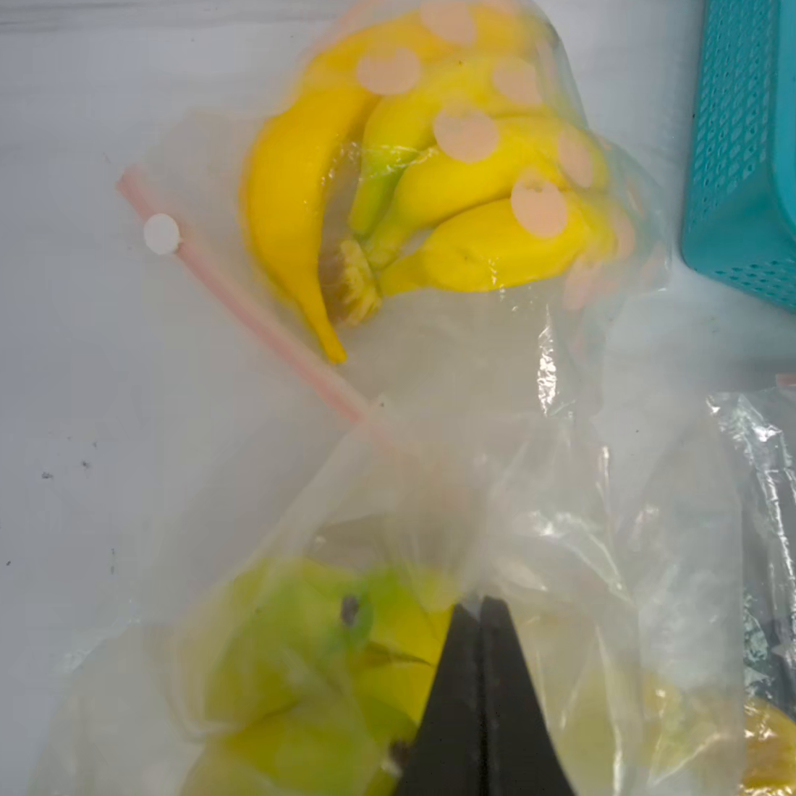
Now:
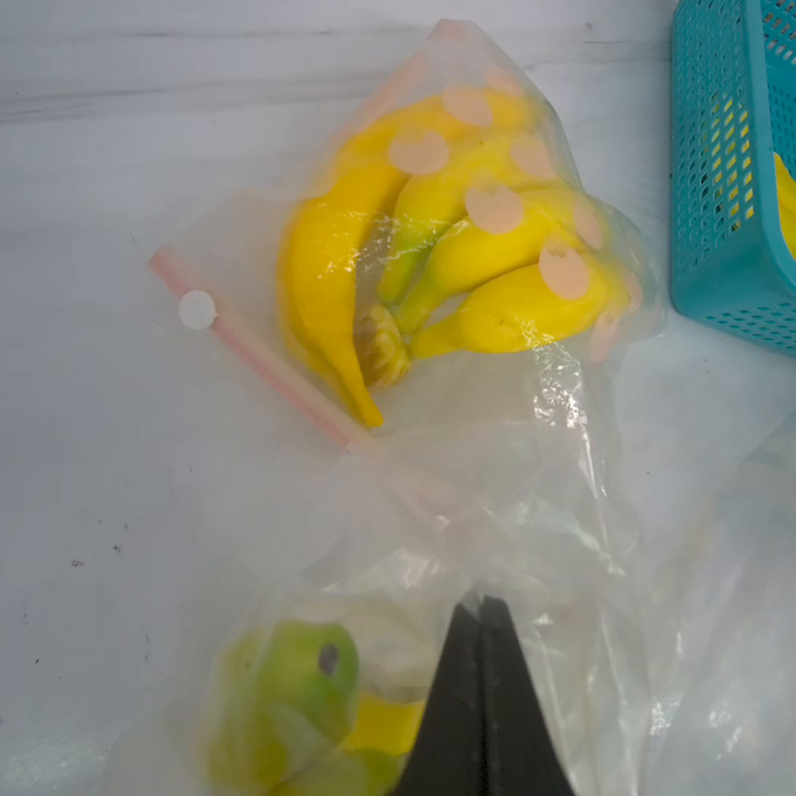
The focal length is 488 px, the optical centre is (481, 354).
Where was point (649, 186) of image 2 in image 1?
[668, 127]
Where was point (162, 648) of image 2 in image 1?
[127, 562]
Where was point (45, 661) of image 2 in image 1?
[16, 564]
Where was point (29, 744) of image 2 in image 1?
[1, 638]
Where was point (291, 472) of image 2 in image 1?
[260, 405]
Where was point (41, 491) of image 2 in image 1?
[13, 406]
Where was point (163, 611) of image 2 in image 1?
[129, 528]
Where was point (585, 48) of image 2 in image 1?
out of view
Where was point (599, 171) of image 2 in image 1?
[612, 108]
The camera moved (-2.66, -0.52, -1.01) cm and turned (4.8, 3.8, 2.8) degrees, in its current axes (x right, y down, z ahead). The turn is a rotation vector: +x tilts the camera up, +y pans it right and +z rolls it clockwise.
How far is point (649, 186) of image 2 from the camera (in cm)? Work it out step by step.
In image 1: (668, 127)
Lens distortion: small, but non-square pixels can throw off triangulation
Depth ≈ 36.2 cm
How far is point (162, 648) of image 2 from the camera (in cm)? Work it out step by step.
In image 1: (127, 562)
Lens distortion: small, but non-square pixels can throw off triangulation
Depth ≈ 18.8 cm
